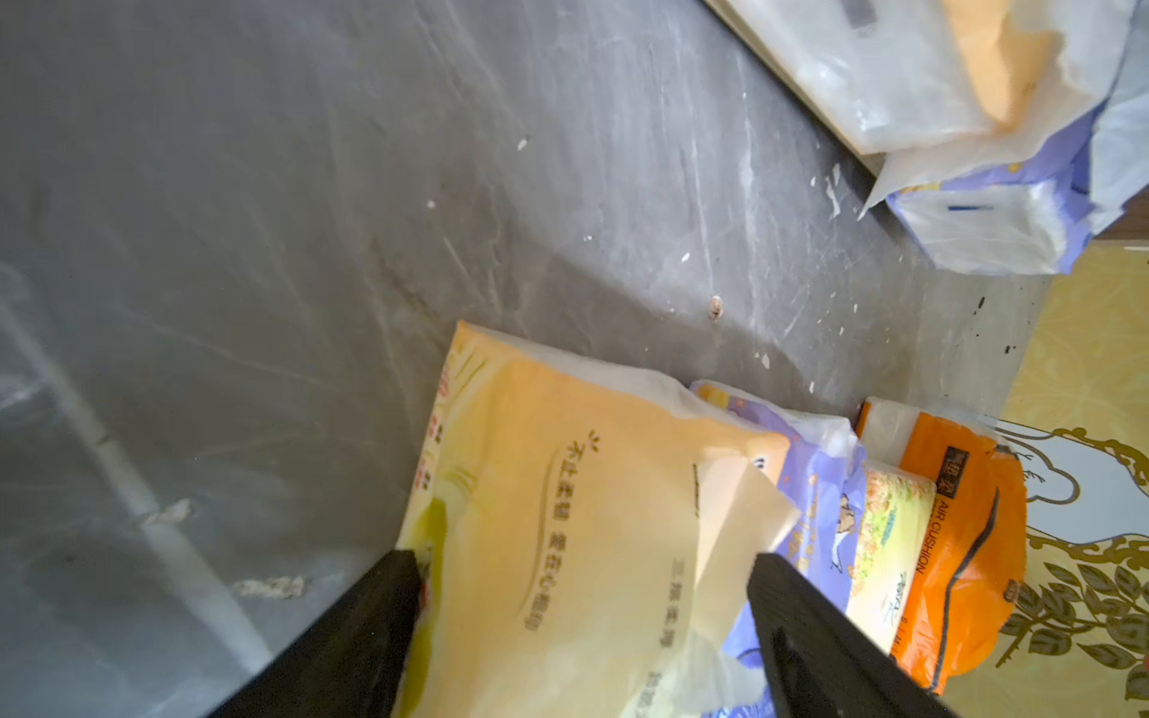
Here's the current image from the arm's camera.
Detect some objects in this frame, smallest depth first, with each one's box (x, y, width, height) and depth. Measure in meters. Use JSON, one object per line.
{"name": "white plastic package", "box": [727, 0, 268, 154], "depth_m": 0.118}
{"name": "orange plastic package", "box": [858, 398, 169, 296], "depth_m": 0.227}

